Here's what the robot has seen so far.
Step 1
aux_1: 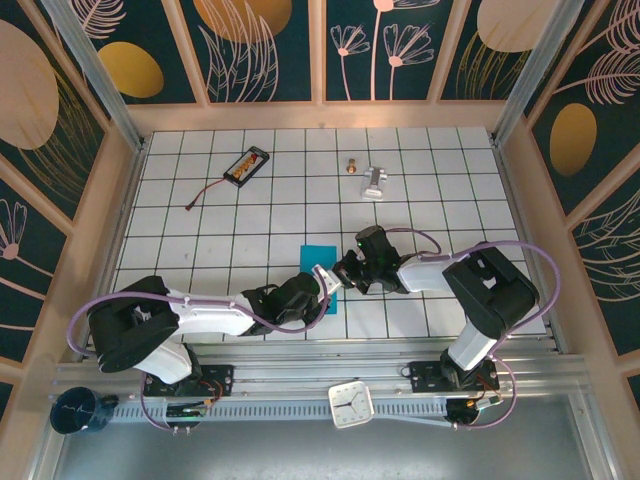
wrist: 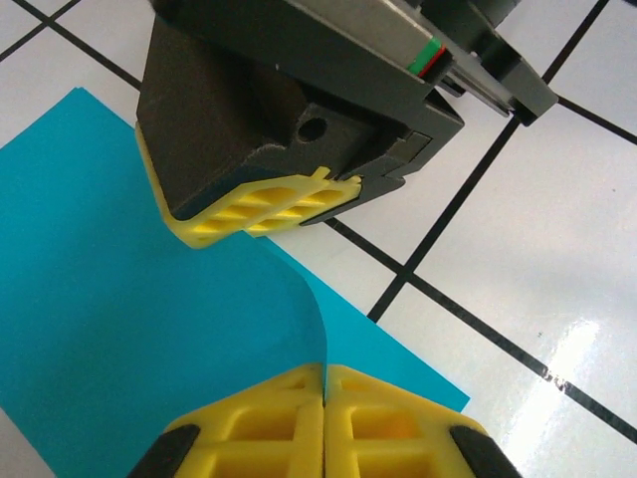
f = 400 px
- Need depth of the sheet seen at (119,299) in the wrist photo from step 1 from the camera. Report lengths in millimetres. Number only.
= 138
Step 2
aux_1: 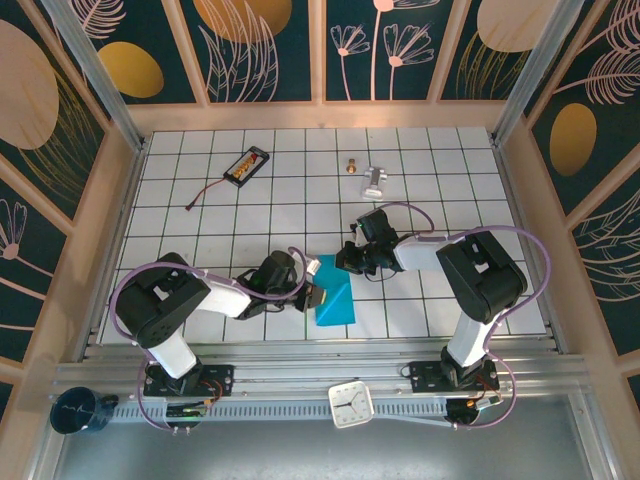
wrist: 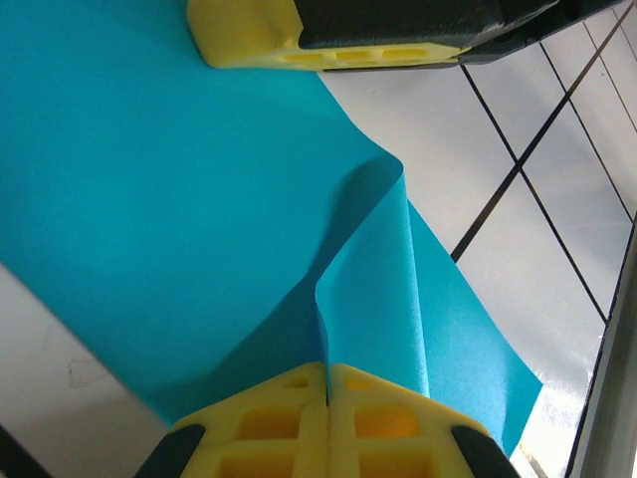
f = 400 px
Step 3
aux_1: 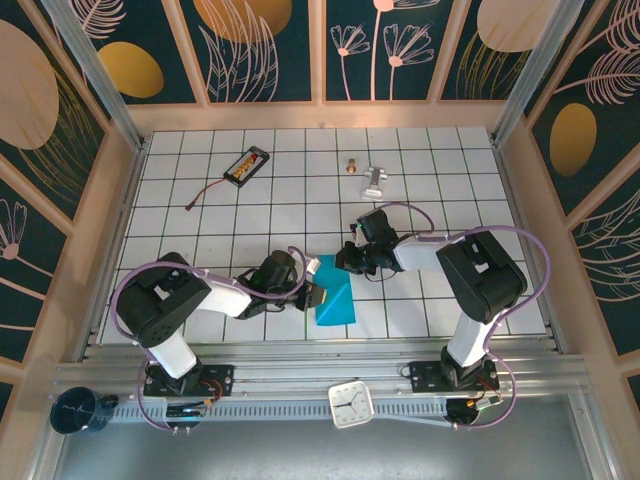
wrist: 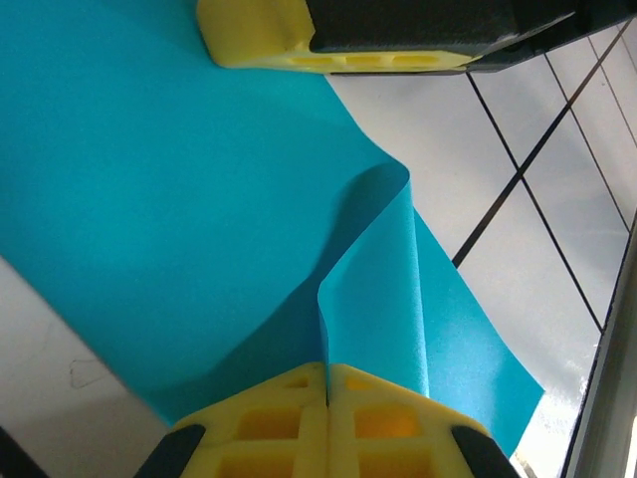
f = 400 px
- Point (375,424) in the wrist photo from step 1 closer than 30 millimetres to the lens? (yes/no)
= No
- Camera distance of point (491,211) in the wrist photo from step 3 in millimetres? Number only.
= 167
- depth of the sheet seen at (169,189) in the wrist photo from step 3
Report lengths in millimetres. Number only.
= 89
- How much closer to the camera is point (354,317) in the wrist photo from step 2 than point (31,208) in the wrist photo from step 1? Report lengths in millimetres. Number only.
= 45
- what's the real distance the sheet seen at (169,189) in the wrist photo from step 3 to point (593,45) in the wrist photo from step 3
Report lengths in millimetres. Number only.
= 365
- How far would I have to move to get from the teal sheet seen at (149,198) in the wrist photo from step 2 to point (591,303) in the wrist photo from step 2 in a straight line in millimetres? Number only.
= 216
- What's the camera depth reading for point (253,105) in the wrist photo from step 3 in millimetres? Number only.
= 106
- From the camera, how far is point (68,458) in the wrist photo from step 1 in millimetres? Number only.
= 121
